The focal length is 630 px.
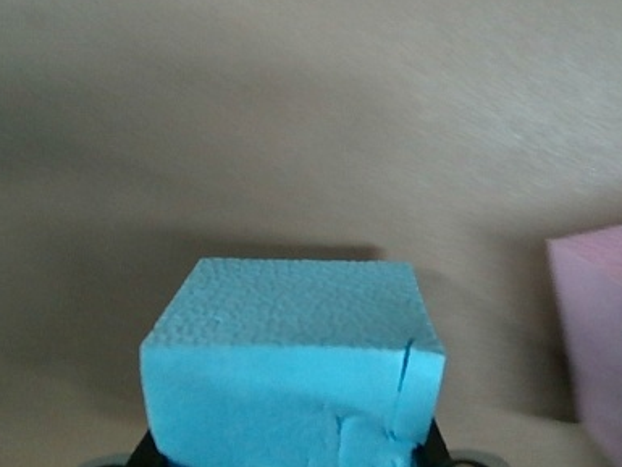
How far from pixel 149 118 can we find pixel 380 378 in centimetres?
10.8

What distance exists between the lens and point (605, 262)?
0.529 ft

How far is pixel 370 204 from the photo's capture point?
0.621 ft

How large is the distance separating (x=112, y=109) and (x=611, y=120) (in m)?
0.15

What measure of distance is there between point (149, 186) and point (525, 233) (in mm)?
116

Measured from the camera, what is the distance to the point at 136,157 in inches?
7.42

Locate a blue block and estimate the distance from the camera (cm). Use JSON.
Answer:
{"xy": [286, 396], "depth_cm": 12.5}

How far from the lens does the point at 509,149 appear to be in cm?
18.5

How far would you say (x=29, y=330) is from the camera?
7.91 inches

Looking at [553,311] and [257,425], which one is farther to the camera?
[553,311]

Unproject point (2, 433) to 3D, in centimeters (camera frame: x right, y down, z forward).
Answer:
(-9.8, 6.4, 20.8)

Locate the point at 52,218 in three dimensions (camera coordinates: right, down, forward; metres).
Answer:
(-0.078, -0.005, 0.193)

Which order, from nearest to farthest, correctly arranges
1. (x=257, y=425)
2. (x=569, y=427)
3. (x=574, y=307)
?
(x=257, y=425) → (x=574, y=307) → (x=569, y=427)

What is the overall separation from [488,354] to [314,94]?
9.8 centimetres

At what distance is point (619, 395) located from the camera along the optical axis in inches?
6.45

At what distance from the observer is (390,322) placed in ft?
0.44

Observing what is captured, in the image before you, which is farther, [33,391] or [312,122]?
[33,391]

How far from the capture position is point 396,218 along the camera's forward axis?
0.624 ft
